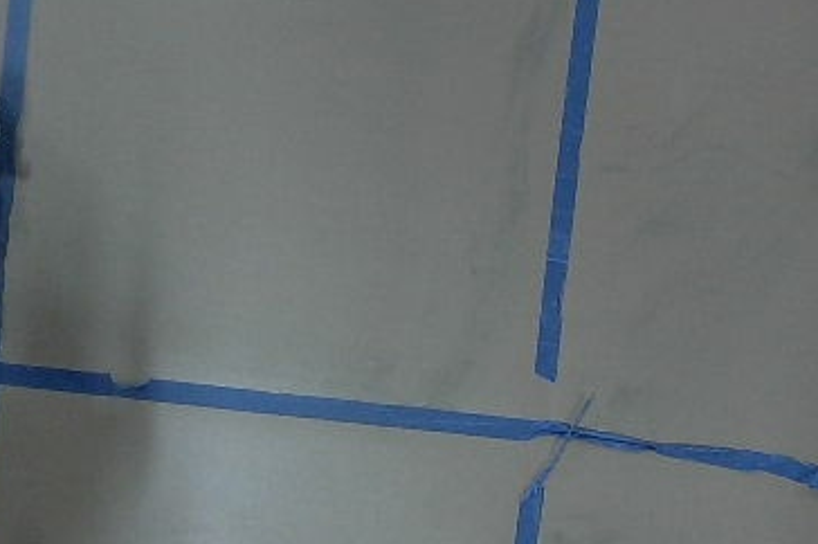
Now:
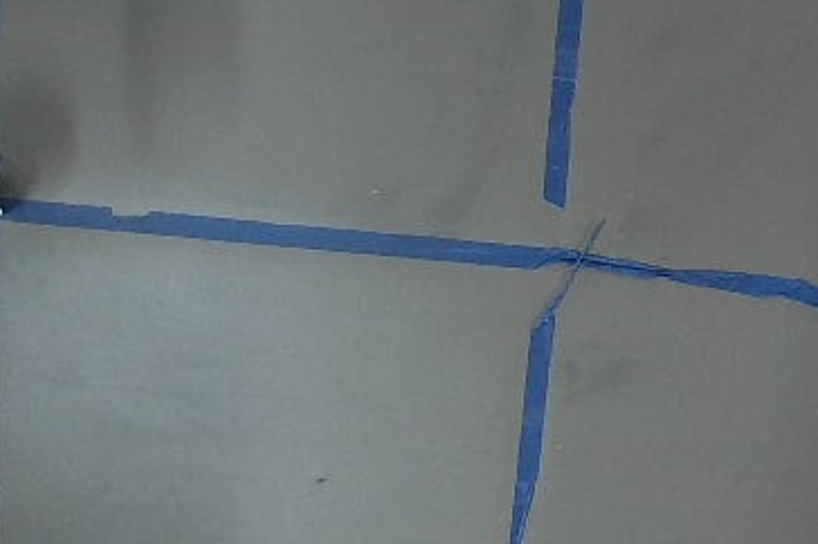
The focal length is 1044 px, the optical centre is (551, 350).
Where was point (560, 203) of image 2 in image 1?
[552, 378]
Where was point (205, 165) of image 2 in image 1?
[206, 335]
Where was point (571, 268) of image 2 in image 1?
[561, 441]
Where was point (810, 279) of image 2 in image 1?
[793, 455]
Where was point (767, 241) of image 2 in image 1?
[752, 418]
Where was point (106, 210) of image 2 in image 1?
[107, 376]
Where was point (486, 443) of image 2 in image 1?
out of view
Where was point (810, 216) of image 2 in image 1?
[793, 395]
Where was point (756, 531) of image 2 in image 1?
out of view
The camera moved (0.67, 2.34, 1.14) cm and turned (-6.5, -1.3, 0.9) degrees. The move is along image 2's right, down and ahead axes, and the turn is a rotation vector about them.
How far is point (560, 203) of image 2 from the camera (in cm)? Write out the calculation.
Match in image 1: (552, 378)
Lens distortion: small
Without the rotation = (552, 378) rotated by (6.5, 1.3, -0.9) degrees = (575, 259)
Disparity in y = 259 - 203 = 56 px
Pixels from centre = 259 - 350 = -91 px
Depth = (focal length * move down - pixels from centre * move ahead) / disparity = (1044 * 2.34 - (-91) * 1.14) / 56 = (2442.96 - (-103.74)) / 56 = 2546.7 / 56 = 45.5 cm
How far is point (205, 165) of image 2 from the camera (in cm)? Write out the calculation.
Match in image 1: (206, 335)
Lens distortion: small
Without the rotation = (206, 335) rotated by (6.5, 1.3, -0.9) degrees = (228, 222)
Disparity in y = 222 - 165 = 57 px
Pixels from centre = 222 - 350 = -128 px
Depth = (focal length * move down - pixels from centre * move ahead) / disparity = (1044 * 2.34 - (-128) * 1.14) / 57 = (2442.96 - (-145.92)) / 57 = 2588.88 / 57 = 45.4 cm
